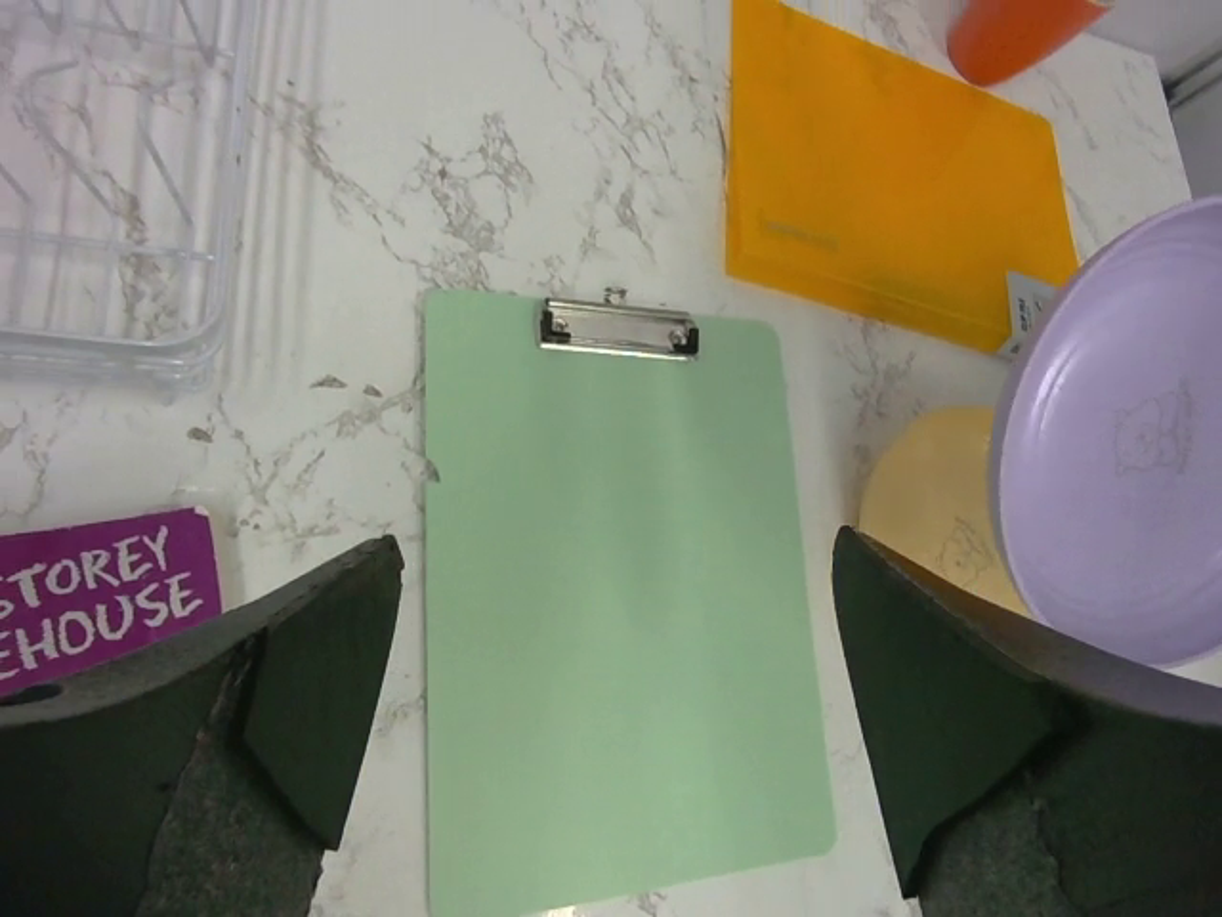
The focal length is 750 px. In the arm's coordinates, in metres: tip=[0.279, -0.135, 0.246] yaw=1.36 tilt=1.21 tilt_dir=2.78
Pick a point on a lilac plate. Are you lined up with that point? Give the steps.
Lilac plate: at (1104, 472)
Going straight down, the gripper lands at: (441, 636)
Error right in the image ≈ 0.251 m
Error up in the image ≈ 0.062 m
Image right, in the arm's axes = (cos(yaw), sin(yaw)) = (cos(1.36), sin(1.36)) = (0.209, 0.978)
Image up, in the arm's axes = (-sin(yaw), cos(yaw)) = (-0.978, 0.209)
Move = error right × image right + error up × image up = 0.251 × (0.209, 0.978) + 0.062 × (-0.978, 0.209) = (-0.008, 0.258) m
New position = tip + move = (0.279, -0.135) + (-0.008, 0.258) = (0.271, 0.123) m
Length of the move = √((-0.008)² + 0.258²) = 0.258 m
Lined up (within 0.02 m)? 0.258 ≥ 0.02, so no
